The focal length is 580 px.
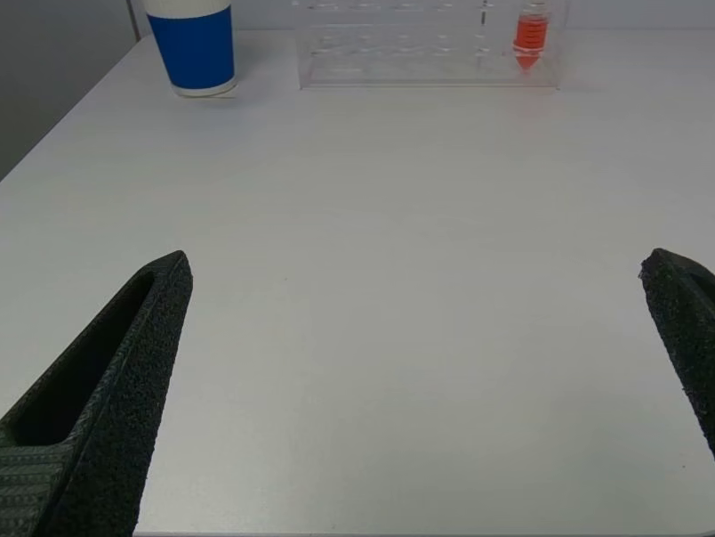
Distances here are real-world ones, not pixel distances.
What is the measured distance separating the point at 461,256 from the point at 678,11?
52.6 cm

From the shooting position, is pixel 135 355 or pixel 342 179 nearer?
pixel 135 355

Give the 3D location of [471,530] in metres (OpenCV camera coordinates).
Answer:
(0.043, 0.097, 0.208)

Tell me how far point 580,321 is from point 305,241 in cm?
16.3

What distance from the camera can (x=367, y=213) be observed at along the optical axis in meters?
0.371

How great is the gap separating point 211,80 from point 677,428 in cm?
45.8

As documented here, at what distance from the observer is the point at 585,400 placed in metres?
0.251

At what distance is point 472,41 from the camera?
0.519 m

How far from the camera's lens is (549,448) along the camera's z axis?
9.19 inches

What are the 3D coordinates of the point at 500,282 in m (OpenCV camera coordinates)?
(0.079, 0.008, 0.315)

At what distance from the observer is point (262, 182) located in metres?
0.405

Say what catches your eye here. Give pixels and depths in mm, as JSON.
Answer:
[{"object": "rack", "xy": [426, 34], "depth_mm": 518}, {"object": "cup", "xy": [193, 34], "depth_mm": 491}, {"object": "desk", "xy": [381, 260], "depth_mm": 334}]

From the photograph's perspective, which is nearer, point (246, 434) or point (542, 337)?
point (246, 434)

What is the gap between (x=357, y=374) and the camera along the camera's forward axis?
268mm

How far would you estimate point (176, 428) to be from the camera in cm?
24.7

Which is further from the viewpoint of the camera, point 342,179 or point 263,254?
point 342,179

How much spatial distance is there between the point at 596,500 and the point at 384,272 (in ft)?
0.525

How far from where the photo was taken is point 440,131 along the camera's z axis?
46.2cm
